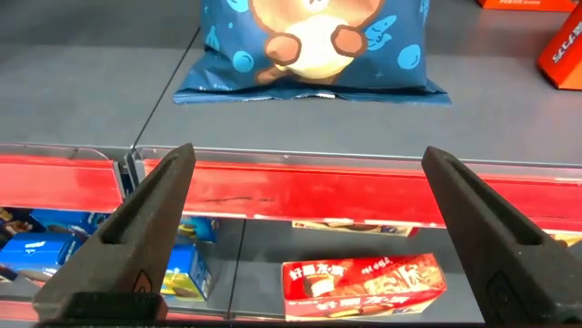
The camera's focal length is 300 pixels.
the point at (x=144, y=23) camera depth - 33.0 centimetres.
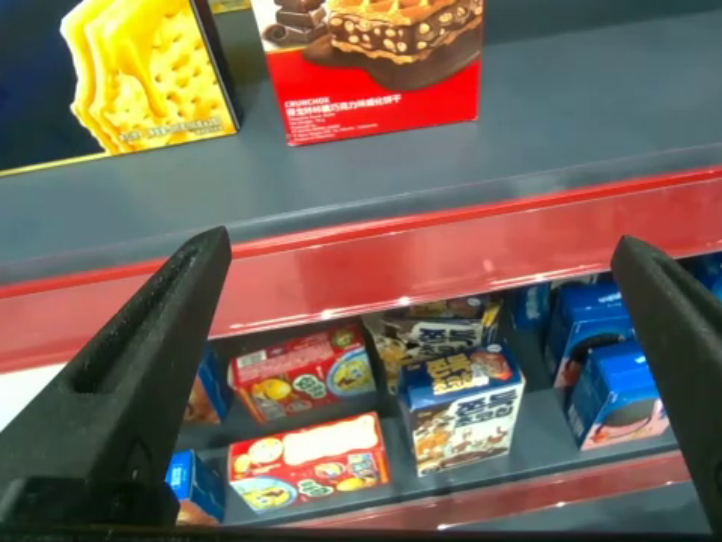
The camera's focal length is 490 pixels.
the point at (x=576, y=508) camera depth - 49.6 centimetres.
